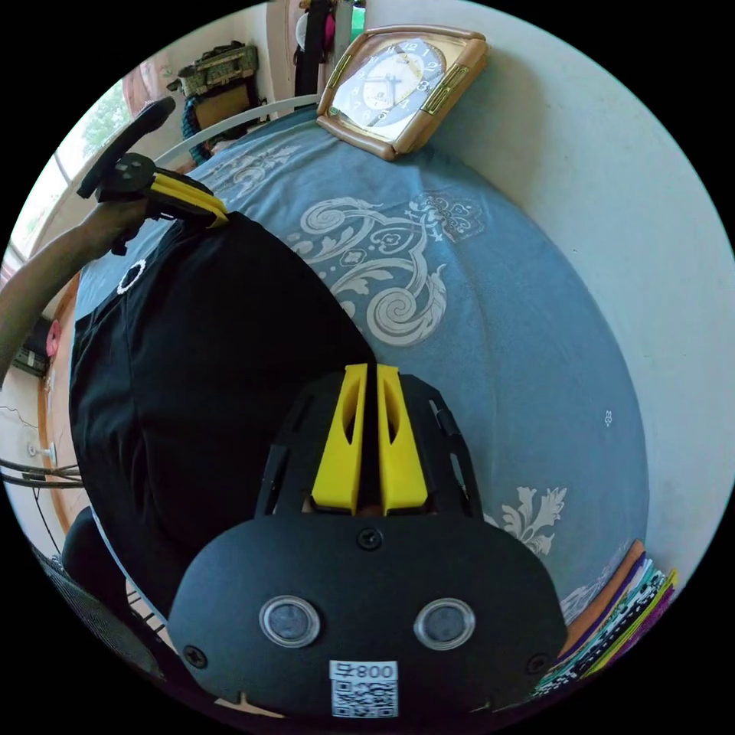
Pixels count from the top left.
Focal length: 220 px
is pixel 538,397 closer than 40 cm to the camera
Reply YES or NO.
YES.
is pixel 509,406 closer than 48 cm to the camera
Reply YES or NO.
YES.
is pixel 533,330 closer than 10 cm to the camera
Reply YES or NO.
NO.
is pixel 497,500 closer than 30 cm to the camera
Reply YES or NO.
YES.
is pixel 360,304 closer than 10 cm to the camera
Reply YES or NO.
NO.
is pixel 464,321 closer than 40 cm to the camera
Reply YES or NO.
YES.
